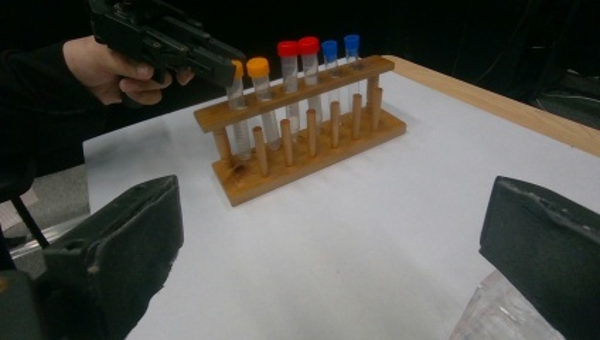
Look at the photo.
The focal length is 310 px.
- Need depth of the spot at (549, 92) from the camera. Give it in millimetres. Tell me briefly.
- The distance from the camera to the spot at (549, 92) is 1614 millimetres.
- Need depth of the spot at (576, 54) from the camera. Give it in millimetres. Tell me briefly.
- The distance from the camera to the spot at (576, 54) is 1593 millimetres.
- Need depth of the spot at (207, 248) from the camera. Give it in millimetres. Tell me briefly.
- The distance from the camera to the spot at (207, 248) is 286 millimetres.
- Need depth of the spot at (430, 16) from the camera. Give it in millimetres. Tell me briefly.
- The distance from the camera to the spot at (430, 16) is 1407 millimetres.
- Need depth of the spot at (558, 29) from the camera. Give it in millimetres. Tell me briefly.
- The distance from the camera to the spot at (558, 29) is 1277 millimetres.
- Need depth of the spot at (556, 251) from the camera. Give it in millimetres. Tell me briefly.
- The distance from the camera to the spot at (556, 251) is 65 millimetres.
